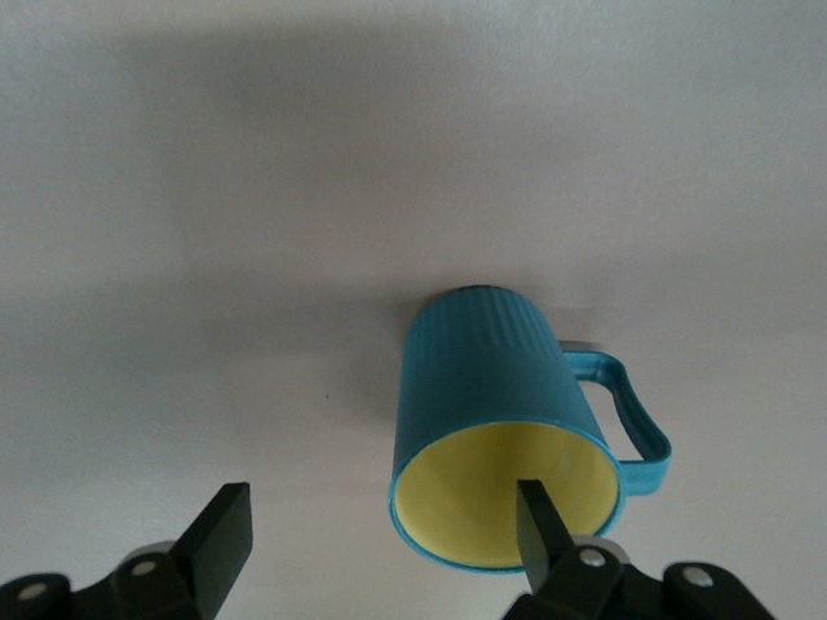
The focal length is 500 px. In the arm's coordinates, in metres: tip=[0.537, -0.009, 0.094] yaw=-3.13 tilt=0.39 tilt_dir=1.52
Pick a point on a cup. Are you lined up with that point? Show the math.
Cup: at (504, 434)
Spot straight below the gripper: (386, 461)
Gap right in the image: about 0.053 m
Gap up in the image: about -0.041 m (measured parallel to the ground, though from here the point appears above the landing spot)
Image right, in the arm's axes = (cos(yaw), sin(yaw)) = (cos(-3.13), sin(-3.13)) = (-1.000, -0.012)
Image up, in the arm's axes = (-sin(yaw), cos(yaw)) = (0.012, -1.000)
Move = gap right * image right + gap up * image up = 0.053 * (-1.000, -0.012) + (-0.041) * (0.012, -1.000) = (-0.053, 0.040) m
New position = tip + move = (0.537, -0.009) + (-0.053, 0.040) = (0.484, 0.031) m
Length of the move = sqrt((-0.053)^2 + 0.040^2) = 0.066 m
Lined up (within 0.02 m)? 0.066 >= 0.02, so no
